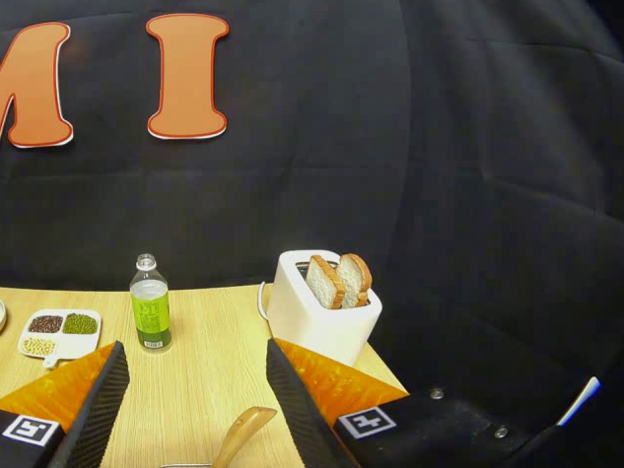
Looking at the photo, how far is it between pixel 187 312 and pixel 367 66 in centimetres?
76.0

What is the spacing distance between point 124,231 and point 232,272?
0.281 meters

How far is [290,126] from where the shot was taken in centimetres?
65.2

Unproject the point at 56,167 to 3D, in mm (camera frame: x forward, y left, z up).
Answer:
(467, 502, 149)

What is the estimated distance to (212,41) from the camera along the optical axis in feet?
1.655

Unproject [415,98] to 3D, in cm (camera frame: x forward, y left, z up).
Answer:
(72.9, -30.2, 37.2)

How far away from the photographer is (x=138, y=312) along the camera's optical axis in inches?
16.74

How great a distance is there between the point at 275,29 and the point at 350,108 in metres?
0.266

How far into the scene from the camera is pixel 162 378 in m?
0.418

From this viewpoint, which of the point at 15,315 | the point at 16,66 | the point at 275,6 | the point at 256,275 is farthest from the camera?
the point at 256,275

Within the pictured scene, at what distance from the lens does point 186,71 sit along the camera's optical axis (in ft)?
1.667

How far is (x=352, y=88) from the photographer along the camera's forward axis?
67.9cm

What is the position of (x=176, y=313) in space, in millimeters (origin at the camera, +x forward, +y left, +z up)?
(584, 262, -191)

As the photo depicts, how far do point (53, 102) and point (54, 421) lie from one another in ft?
2.140

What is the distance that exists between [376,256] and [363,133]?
390mm

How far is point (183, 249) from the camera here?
667mm

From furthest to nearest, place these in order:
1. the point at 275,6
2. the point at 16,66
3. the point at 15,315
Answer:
the point at 275,6, the point at 15,315, the point at 16,66

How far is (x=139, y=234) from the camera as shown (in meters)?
0.607

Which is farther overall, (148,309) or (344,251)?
(344,251)

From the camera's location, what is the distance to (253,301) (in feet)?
2.201

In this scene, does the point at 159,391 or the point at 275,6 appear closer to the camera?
the point at 159,391

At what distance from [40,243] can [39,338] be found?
0.269 metres
